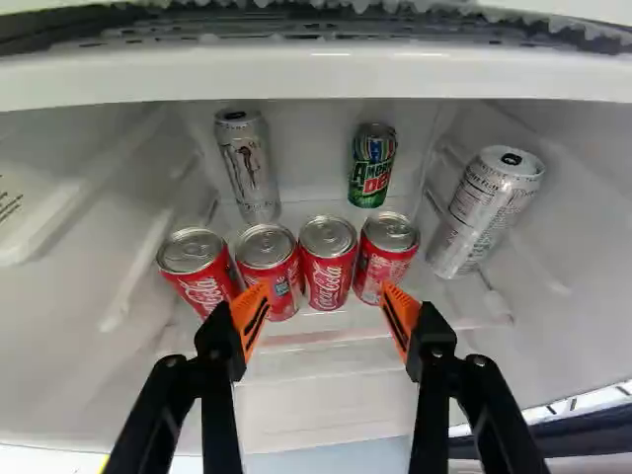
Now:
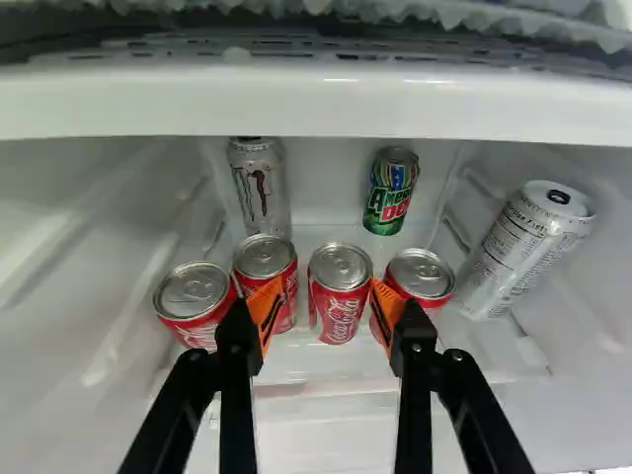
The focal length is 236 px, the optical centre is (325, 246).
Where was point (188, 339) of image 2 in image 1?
[188, 292]
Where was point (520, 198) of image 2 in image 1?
[477, 162]
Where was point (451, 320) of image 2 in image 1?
[427, 280]
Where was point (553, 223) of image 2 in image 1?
[503, 181]
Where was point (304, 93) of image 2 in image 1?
[258, 65]
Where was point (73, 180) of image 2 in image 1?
[81, 154]
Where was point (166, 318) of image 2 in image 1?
[168, 272]
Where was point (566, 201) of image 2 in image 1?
[517, 162]
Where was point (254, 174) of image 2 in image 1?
[241, 150]
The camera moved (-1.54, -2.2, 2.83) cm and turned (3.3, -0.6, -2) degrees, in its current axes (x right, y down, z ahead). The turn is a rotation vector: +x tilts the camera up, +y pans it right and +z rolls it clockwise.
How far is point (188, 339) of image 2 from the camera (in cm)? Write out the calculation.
Match in image 1: (188, 292)
Lens distortion: small
Corrected for the turn = (188, 292) rotated by (-3.3, 0.6, 2) degrees = (188, 301)
Shift in y = 301 - 339 = -38 px
Pixels from centre = 301 - 246 = 55 px
Depth = (focal length * move down - pixels from centre * move ahead) / shift = (236 * (-2.2) - 55 * 2.83) / (-38) = (-519.2 - 155.65) / (-38) = -674.85 / (-38) = 17.8 cm
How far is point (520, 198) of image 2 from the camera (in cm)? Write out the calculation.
Match in image 1: (477, 162)
Lens distortion: small
Corrected for the turn = (477, 162) rotated by (-3.3, 0.6, 2) degrees = (480, 182)
Shift in x = 480 - 520 = -40 px
Pixels from centre = 480 - 325 = 155 px
Depth = (focal length * move right - pixels from centre * move ahead) / shift = (236 * (-1.54) - 155 * 2.83) / (-40) = (-363.44 - 438.65) / (-40) = -802.09 / (-40) = 20.1 cm
